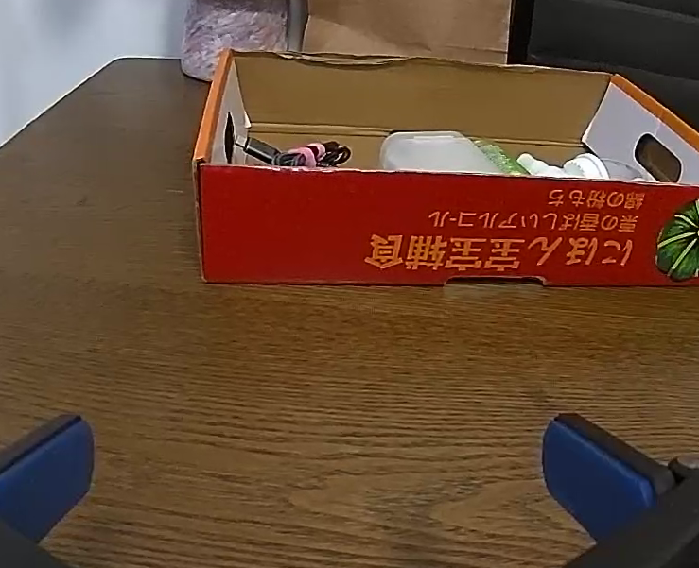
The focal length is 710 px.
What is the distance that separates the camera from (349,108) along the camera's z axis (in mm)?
571

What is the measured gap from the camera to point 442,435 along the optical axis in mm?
300

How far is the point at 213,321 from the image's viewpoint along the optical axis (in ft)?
1.16

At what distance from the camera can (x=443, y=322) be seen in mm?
369

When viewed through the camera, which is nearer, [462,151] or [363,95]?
[462,151]

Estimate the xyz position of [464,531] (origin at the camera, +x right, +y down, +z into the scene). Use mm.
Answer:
(44, 95, 257)

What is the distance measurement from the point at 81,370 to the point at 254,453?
0.10 m

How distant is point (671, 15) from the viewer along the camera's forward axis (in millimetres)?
601

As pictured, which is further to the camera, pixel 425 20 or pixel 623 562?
pixel 425 20

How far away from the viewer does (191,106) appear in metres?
0.62

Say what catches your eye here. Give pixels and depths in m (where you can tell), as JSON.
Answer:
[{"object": "box", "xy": [466, 221], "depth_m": 0.371}, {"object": "clear lidded tub", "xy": [433, 152]}]

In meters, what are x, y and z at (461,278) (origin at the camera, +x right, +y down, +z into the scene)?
(0.063, -0.003, 0.395)

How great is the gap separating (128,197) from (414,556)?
1.050 feet

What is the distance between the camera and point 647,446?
298 mm

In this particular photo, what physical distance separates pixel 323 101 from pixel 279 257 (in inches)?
9.22

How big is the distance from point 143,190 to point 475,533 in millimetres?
332

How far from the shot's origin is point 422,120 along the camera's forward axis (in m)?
0.58

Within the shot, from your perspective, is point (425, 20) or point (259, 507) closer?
point (259, 507)
